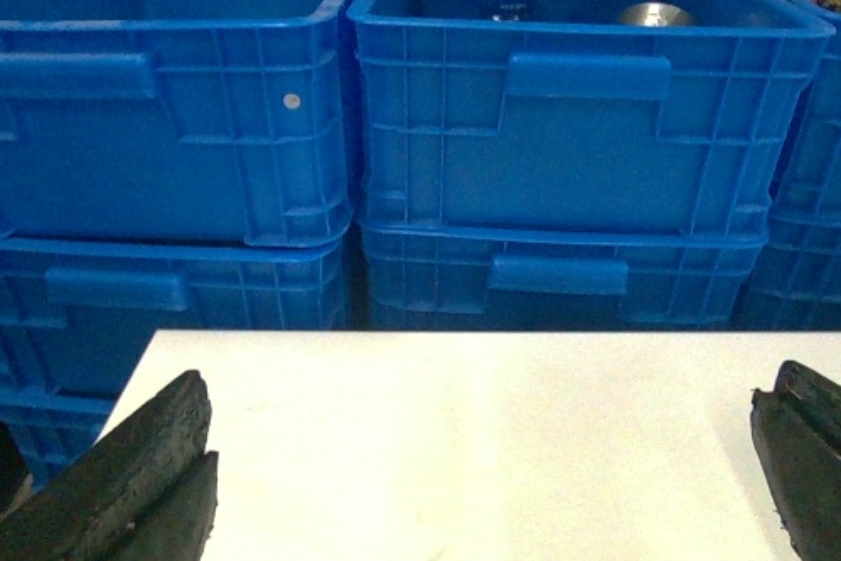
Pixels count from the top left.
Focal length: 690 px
* **distance from fingertips to the blue crate near column 572, row 120:** 38.7 cm
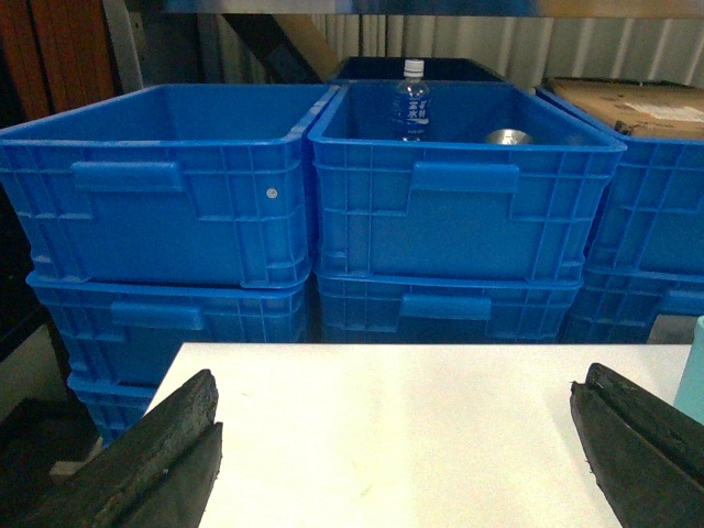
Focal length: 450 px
* **distance from fingertips to the blue crate near column 453, row 206:** 38.7 cm
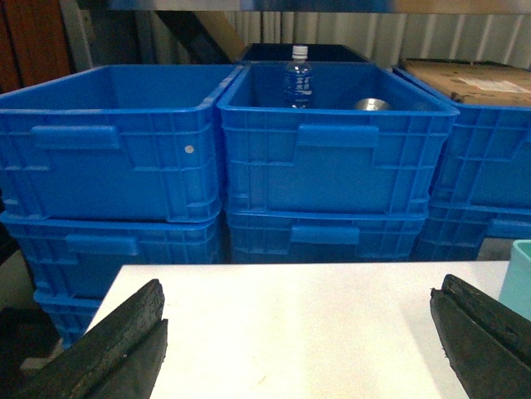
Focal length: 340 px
* **distance from fingertips to the blue crate near column 334, row 158:** 37.9 cm
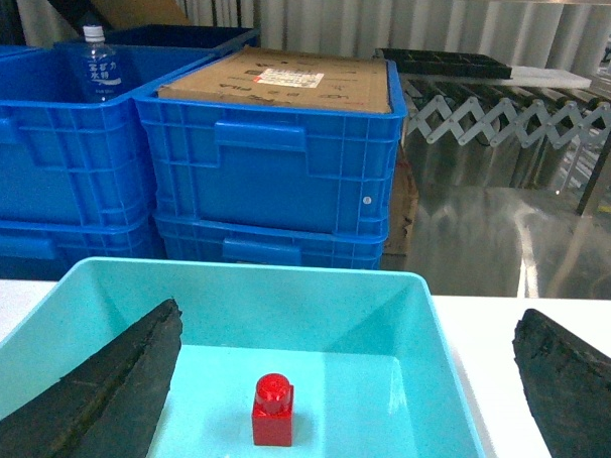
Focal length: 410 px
* **distance from fingertips to the pale turquoise bin:** 31.2 cm
